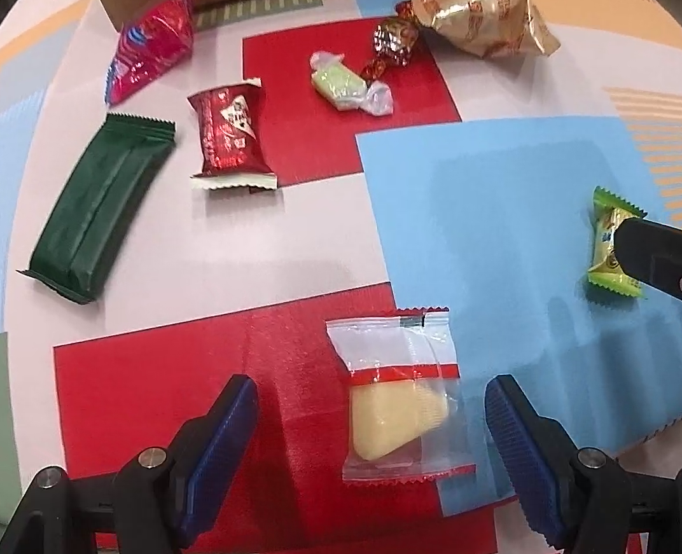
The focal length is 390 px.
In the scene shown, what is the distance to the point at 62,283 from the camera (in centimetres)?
13.7

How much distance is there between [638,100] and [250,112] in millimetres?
219

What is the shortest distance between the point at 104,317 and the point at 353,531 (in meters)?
0.128

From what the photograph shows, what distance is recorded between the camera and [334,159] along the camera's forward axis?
0.156 meters

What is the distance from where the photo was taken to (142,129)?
0.159 m

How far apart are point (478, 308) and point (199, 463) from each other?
0.347 ft

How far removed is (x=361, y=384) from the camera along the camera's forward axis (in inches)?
4.71

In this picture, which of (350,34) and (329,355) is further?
(350,34)

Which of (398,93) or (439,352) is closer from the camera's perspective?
(439,352)

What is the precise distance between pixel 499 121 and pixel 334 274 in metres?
0.104

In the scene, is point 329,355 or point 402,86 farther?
point 402,86

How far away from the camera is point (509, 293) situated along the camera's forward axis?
0.449 feet

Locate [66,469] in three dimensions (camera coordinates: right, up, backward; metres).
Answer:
(-0.121, -0.082, -0.124)

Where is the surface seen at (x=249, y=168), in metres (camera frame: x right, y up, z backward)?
(-0.035, 0.041, -0.143)

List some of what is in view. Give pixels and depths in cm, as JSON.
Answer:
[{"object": "red packet", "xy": [231, 137], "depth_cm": 14.1}, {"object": "tabletop", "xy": [299, 261], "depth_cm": 14.4}, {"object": "small foil sweet", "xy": [394, 40], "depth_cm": 15.7}, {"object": "pale twist candy", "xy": [348, 85], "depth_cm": 15.5}, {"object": "dark green bar", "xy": [100, 212], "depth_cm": 14.5}, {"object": "pink packet", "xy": [153, 37], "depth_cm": 15.4}]

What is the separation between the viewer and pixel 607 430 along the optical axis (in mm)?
119

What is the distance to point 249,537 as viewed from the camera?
0.116 metres

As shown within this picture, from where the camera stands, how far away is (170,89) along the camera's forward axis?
175 mm
